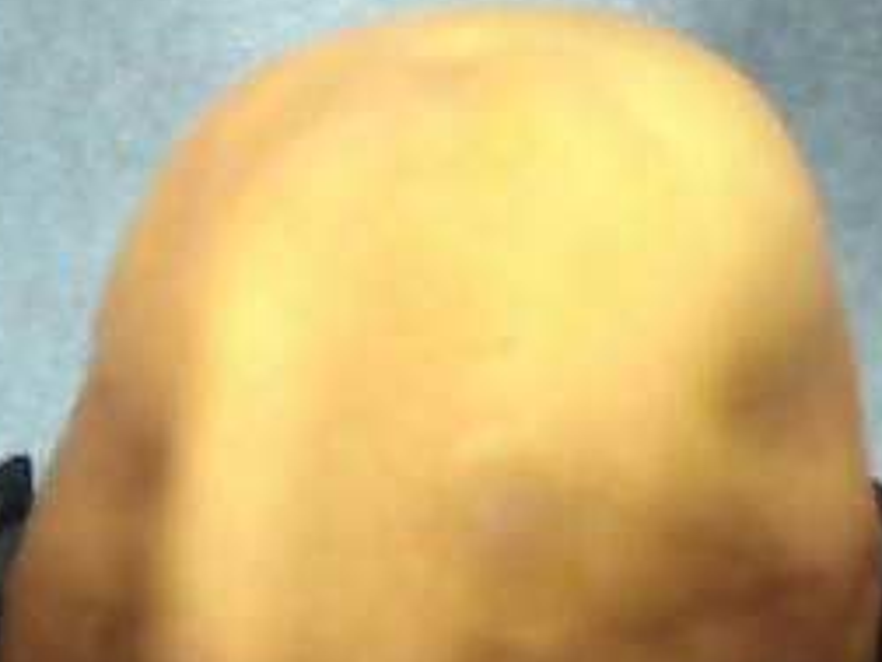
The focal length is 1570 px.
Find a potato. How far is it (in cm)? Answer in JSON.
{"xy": [446, 481], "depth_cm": 8.6}
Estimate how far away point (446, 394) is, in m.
0.088
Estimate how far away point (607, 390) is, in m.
0.089
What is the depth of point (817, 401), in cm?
10.1
